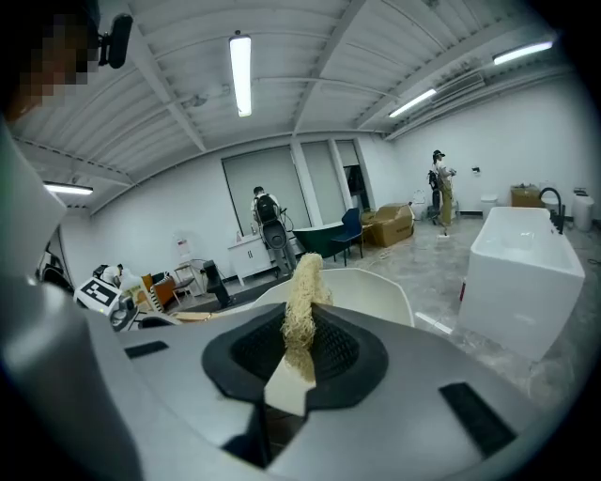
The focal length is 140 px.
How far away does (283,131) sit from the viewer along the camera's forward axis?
2.662m

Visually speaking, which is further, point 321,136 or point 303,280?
point 321,136

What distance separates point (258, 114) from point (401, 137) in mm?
3998

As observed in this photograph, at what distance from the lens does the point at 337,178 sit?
3475 millimetres

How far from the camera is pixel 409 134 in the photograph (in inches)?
114.38

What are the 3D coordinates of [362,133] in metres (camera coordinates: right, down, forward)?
(1.776, -2.923, 3.376)

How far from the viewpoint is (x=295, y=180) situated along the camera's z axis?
10.450 feet

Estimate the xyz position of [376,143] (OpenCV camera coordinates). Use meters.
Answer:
(2.263, -2.752, 3.497)

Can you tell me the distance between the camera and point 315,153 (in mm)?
3281

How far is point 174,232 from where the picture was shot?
2369 millimetres

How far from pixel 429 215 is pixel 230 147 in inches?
204.26

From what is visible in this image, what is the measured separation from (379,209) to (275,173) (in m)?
2.380

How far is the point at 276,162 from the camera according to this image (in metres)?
3.022

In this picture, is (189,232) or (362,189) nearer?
(189,232)

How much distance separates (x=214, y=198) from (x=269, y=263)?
1775 millimetres

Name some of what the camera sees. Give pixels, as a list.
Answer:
- scrubber [302, 291]

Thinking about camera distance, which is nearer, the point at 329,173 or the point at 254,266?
the point at 254,266

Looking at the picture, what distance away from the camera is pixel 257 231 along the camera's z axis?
2.847 metres
